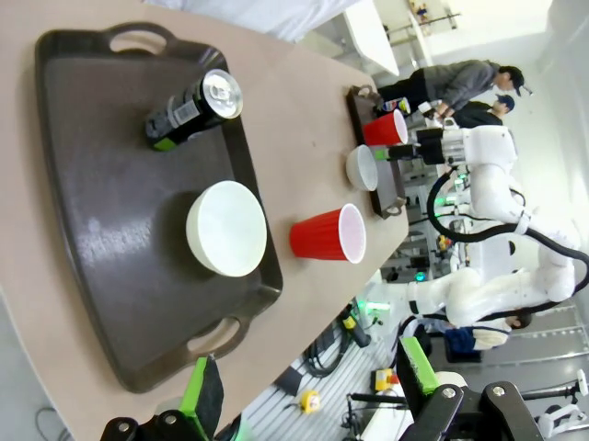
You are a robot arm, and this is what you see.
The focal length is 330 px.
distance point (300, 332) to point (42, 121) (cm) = 49.4
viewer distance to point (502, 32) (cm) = 292.9
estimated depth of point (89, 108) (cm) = 29.3
